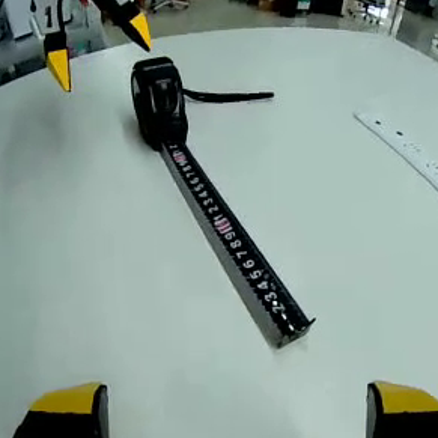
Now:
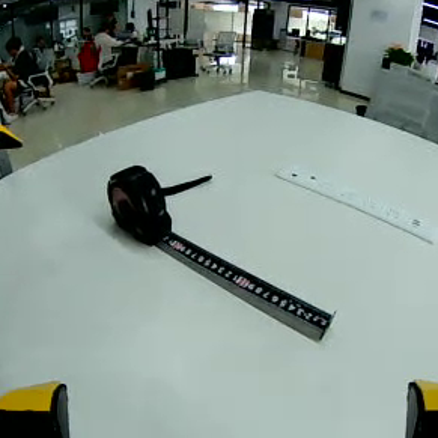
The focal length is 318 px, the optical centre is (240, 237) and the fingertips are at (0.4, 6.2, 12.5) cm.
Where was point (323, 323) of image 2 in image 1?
[292, 329]
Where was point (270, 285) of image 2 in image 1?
[252, 243]
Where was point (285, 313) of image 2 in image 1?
[250, 290]
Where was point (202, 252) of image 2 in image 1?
[200, 173]
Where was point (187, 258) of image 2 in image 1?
[181, 175]
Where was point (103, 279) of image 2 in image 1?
[86, 173]
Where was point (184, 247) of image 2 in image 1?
[185, 162]
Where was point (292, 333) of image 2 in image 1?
[251, 322]
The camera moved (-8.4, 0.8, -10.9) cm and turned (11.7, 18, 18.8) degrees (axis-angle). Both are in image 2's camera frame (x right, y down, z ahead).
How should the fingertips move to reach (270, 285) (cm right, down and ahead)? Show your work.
Same point in image 1: (252, 243)
Lens distortion: small
Without the rotation = (252, 243) rotated by (-11.7, -18, -18.8) degrees = (163, 323)
Shift in x = 163 - 270 = -107 px
Pixels from centre = 163 - 240 = -77 px
Depth = (focal length × move right - pixels from centre × move ahead) / shift = (318 × (-8.4) - (-77) × (-10.9)) / (-107) = (-2671.2 - 839.3) / (-107) = -3510.5 / (-107) = 32.8 cm
Right of the camera = (x - centre x) × depth / focal length = (270 - 240) × 32.8 / 318 = 3.1 cm
Down from the camera = (y - centre y) × depth / focal length = (285 - 237) × 32.8 / 318 = 5.0 cm
Offset = (right, down, depth) - fingertips = (3.1, 5.0, 32.8) - (0.4, 6.2, 12.5) = (2.7, -1.2, 20.3) cm
Would closing now pinch that exact spot? no
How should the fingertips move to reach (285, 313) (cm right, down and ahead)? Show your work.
Same point in image 1: (250, 290)
Lens distortion: small
Without the rotation = (250, 290) rotated by (-11.7, -18, -18.8) degrees = (177, 373)
Shift in x = 177 - 285 = -108 px
Pixels from centre = 177 - 240 = -63 px
Depth = (focal length × move right - pixels from centre × move ahead) / shift = (318 × (-8.4) - (-63) × (-10.9)) / (-108) = (-2671.2 - 686.7) / (-108) = -3357.9 / (-108) = 31.1 cm
Right of the camera ≈ 4.5 cm
Down from the camera ≈ 7.7 cm
Offset = (right, down, depth) - fingertips = (4.5, 7.7, 31.1) - (0.4, 6.2, 12.5) = (4.1, 1.5, 18.6) cm
Would closing now pinch that exact spot? no
